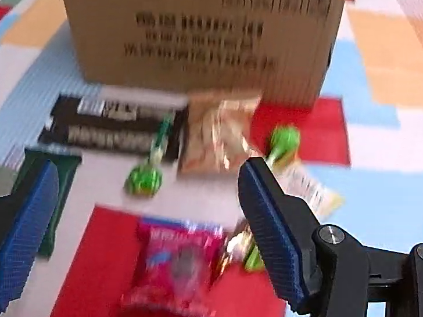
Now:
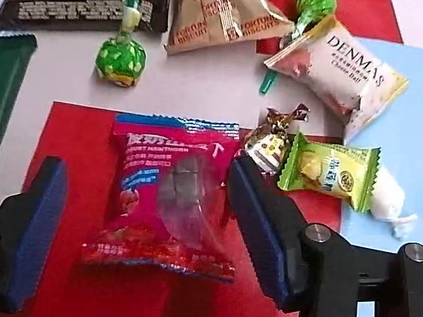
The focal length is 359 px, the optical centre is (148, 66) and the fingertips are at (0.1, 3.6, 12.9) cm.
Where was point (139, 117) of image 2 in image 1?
[157, 218]
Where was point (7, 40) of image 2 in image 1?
[60, 157]
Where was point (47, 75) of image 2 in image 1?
[90, 185]
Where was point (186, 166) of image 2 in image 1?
[187, 252]
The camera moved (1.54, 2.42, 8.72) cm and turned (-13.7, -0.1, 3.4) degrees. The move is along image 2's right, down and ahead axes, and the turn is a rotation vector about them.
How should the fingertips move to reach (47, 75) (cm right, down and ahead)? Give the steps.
Same point in image 1: (90, 185)
Lens distortion: small
With the camera's turn undone = (90, 185) rotated by (13.7, 0.1, -3.4) degrees = (98, 98)
Disparity in x = 98 - 47 = 51 px
Pixels from centre = 98 - 148 = -50 px
Depth = (focal length · move right - pixels from centre · move ahead) / disparity = (359 · 1.54 - (-50) · 8.72) / 51 = (552.86 - (-436)) / 51 = 988.86 / 51 = 19.4 cm
Right of the camera = (x - centre x) · depth / focal length = (47 - 148) · 19.4 / 359 = -5.5 cm
Down from the camera = (y - centre y) · depth / focal length = (75 - 66) · 19.4 / 359 = 0.5 cm
From the fingertips = (right, down, depth) - fingertips = (-5.5, 0.5, 19.4) - (0.1, 3.6, 12.9) = (-5.6, -3.1, 6.5) cm
Between the fingers? no
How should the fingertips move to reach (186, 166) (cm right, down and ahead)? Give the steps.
Same point in image 1: (187, 252)
Lens distortion: too large to triangulate
Depth by eye ≈ 13.2 cm
Right of the camera ≈ 1.5 cm
Down from the camera ≈ 3.8 cm
From the fingertips = (right, down, depth) - fingertips = (1.5, 3.8, 13.2) - (0.1, 3.6, 12.9) = (1.4, 0.2, 0.3) cm
Between the fingers? yes
